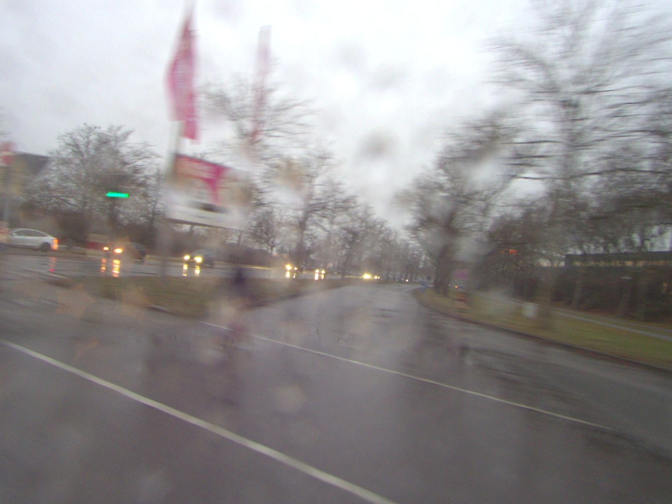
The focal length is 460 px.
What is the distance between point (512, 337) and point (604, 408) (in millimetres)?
11172

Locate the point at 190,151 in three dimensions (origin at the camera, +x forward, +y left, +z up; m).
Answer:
(15.51, 5.02, 3.35)

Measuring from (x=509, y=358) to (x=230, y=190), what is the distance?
10867 millimetres

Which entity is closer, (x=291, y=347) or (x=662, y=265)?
(x=291, y=347)

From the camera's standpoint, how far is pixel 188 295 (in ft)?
45.7

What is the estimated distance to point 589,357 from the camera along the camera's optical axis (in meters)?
16.4

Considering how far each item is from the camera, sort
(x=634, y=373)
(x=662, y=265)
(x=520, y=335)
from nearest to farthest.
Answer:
1. (x=634, y=373)
2. (x=520, y=335)
3. (x=662, y=265)

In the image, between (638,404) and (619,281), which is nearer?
(638,404)

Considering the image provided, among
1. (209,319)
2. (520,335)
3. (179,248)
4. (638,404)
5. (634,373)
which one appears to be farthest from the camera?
(179,248)

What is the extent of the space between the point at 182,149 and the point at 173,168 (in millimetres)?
3639

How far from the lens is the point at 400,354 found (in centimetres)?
989

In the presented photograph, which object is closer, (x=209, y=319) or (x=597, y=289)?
(x=209, y=319)

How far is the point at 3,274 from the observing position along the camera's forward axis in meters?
10.4

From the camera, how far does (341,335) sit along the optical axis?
37.4ft

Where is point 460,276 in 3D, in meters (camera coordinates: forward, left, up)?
(28.93, -7.53, -1.49)

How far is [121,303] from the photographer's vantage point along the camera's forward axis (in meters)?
11.0

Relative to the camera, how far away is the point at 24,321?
7338 millimetres

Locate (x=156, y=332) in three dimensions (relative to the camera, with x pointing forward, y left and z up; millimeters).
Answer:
(8177, 3337, -1442)

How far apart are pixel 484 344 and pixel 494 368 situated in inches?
157

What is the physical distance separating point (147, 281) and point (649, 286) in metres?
45.0

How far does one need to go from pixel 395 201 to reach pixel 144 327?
1791 inches

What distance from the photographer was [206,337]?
819cm

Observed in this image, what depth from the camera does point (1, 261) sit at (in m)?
10.4
